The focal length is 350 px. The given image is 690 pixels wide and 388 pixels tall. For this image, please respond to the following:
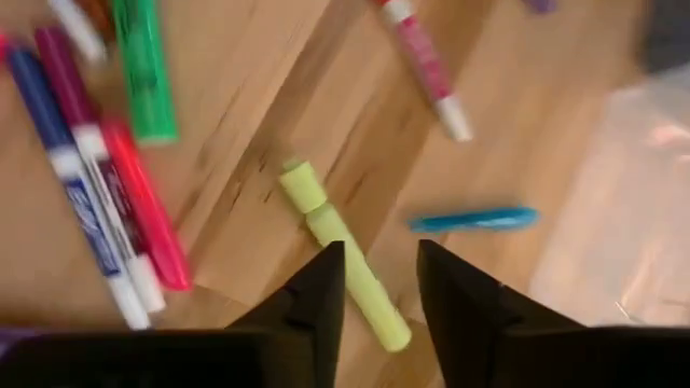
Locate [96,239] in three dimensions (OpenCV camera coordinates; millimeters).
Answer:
(-112, 20, 153)

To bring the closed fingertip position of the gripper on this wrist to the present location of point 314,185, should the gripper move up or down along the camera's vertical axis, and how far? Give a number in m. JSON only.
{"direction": "up", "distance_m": 0.023}

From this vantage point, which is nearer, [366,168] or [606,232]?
[366,168]

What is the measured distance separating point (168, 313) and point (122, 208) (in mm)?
56

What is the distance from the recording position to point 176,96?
16.4 centimetres

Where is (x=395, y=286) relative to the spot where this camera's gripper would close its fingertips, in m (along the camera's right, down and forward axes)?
(0.016, 0.035, 0.095)

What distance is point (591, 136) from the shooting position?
23.6cm

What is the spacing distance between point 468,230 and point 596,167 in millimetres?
107

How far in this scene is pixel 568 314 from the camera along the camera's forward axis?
24.2cm

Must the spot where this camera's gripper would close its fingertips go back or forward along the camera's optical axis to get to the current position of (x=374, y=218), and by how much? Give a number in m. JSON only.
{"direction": "forward", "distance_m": 0.088}

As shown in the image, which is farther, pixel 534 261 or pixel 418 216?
pixel 534 261

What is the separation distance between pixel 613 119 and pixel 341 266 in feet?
0.818

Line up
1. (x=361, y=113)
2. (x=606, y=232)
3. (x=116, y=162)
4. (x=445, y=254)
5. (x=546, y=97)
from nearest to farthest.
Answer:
(x=445, y=254), (x=116, y=162), (x=361, y=113), (x=546, y=97), (x=606, y=232)

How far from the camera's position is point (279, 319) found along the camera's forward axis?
0.060 m

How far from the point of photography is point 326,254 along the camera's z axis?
9.3 centimetres

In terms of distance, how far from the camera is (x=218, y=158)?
0.563 feet

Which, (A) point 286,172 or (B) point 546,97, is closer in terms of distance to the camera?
(A) point 286,172

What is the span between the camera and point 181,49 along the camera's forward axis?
0.163 m

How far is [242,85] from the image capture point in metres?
0.172

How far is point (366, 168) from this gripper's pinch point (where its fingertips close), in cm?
9.0

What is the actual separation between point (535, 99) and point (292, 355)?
0.230 metres

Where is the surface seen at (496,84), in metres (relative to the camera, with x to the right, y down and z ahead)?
(0.089, -0.067, 0.212)

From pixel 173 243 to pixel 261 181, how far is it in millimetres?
50

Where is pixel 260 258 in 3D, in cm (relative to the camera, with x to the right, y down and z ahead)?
(-4.7, 3.3, 18.1)

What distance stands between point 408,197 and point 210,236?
108mm

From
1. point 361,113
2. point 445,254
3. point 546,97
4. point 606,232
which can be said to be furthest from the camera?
point 606,232

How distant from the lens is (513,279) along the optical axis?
22.8cm
